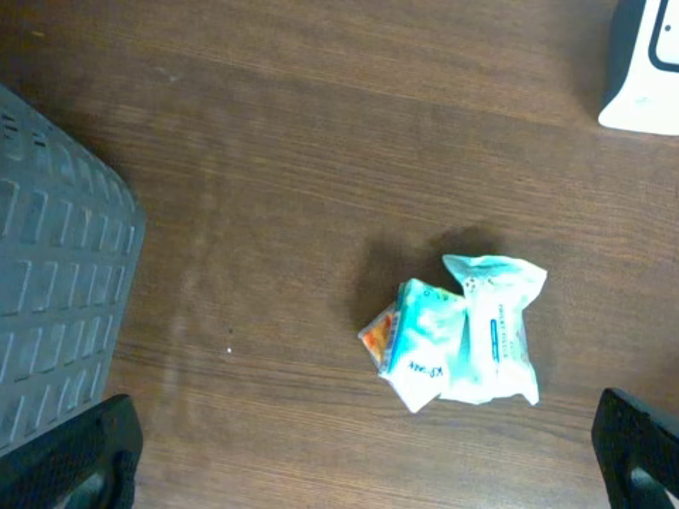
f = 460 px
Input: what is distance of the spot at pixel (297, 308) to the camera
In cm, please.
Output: About 39.2 cm from the camera.
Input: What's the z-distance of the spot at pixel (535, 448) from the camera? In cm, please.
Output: 37.5 cm or so.
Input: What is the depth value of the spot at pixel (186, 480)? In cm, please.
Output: About 38.3 cm from the camera.
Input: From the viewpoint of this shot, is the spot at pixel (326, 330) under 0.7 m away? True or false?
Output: True.
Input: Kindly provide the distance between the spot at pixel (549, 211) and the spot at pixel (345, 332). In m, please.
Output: approx 0.206 m
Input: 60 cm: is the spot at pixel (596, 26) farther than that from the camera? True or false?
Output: False.
